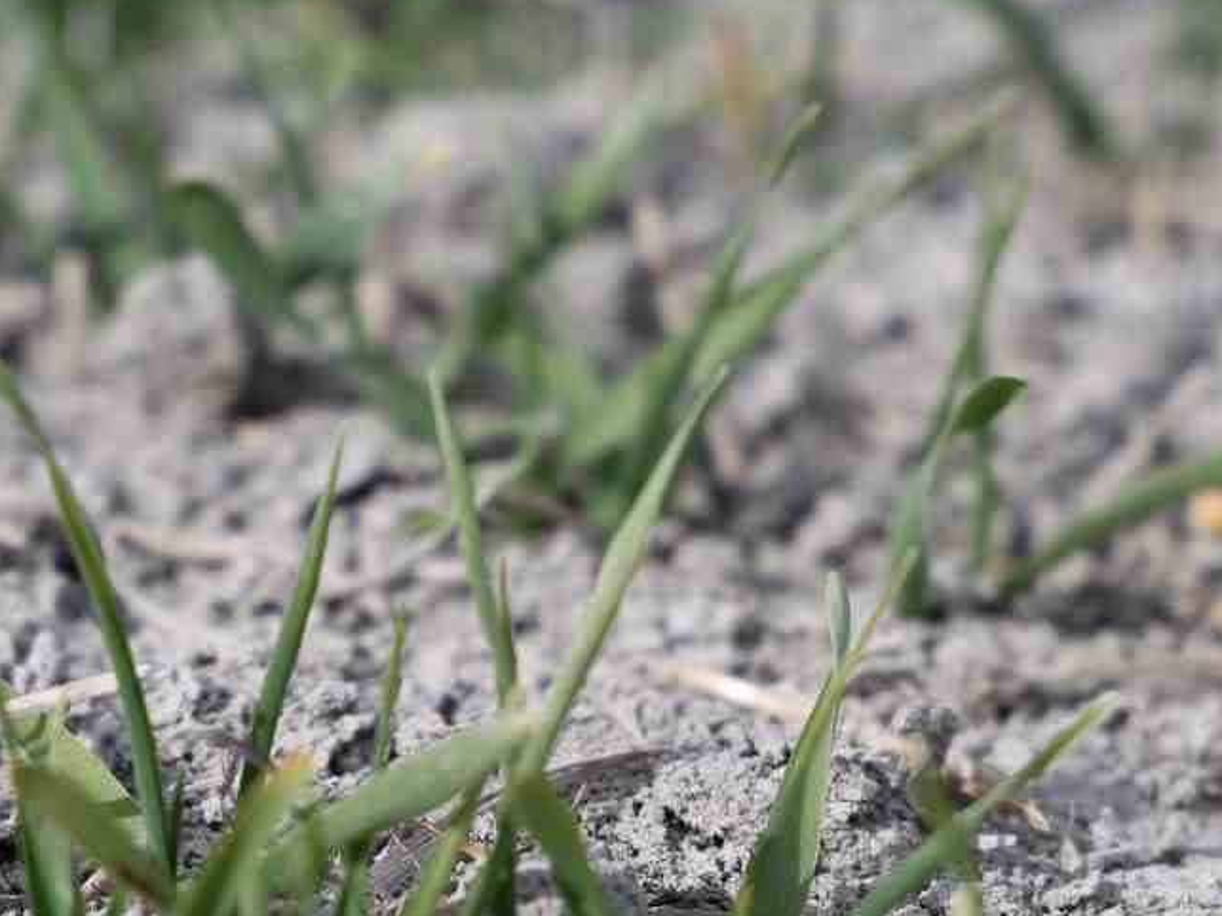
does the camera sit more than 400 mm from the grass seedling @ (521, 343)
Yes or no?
yes
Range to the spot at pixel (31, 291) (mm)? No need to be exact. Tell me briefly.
Somewhere near 557 mm.
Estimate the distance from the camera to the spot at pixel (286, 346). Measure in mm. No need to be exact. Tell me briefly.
540 mm or so.
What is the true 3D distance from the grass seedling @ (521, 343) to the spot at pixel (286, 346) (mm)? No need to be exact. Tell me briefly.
Roughly 51 mm in a straight line.
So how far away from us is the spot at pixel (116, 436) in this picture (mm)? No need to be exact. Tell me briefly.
I'd estimate 520 mm.
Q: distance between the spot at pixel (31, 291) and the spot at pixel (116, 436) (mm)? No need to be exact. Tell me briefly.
Straight line: 48 mm.
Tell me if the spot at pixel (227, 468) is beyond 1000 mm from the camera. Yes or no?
no
